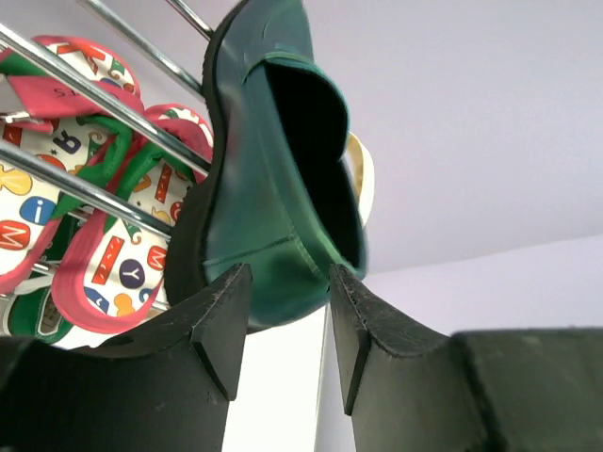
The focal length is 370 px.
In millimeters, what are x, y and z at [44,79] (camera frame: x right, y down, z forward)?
(-197, -115, 277)

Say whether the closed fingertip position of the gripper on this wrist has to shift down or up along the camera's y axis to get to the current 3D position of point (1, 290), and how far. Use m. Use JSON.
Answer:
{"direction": "down", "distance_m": 0.026}

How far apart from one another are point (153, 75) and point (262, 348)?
1.678 ft

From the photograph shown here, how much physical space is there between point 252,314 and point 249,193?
0.06 m

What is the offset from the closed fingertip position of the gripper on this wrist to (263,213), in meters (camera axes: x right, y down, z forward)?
(-0.014, -0.025, 0.034)

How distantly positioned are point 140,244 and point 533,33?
17.74 inches

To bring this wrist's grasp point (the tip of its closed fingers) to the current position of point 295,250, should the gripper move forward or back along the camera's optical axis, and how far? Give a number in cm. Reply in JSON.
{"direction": "forward", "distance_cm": 2.3}

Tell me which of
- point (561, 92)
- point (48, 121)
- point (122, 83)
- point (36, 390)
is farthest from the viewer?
point (561, 92)

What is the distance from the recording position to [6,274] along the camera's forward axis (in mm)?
252

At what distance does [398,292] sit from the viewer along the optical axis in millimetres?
882

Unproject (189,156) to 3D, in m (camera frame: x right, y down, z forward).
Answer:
(-0.077, -0.050, 0.249)

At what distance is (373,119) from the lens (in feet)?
1.68

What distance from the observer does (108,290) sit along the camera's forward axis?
30.1 cm

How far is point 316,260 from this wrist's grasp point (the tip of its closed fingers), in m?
0.02

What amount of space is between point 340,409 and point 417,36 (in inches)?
29.03

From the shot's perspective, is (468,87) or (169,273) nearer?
(169,273)

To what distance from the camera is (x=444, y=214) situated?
26.90 inches

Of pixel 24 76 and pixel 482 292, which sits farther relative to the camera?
pixel 482 292

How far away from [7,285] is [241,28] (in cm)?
24.6

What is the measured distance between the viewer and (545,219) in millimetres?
652

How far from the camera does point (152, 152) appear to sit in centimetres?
31.0

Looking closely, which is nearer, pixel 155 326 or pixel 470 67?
pixel 155 326

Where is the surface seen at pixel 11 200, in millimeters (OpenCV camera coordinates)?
(-212, -23, 265)

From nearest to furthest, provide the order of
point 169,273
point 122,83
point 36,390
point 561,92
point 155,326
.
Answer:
point 36,390
point 155,326
point 169,273
point 122,83
point 561,92

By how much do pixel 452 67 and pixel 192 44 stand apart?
31.0 centimetres

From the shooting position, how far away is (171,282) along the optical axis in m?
0.21

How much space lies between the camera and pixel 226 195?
0.669ft
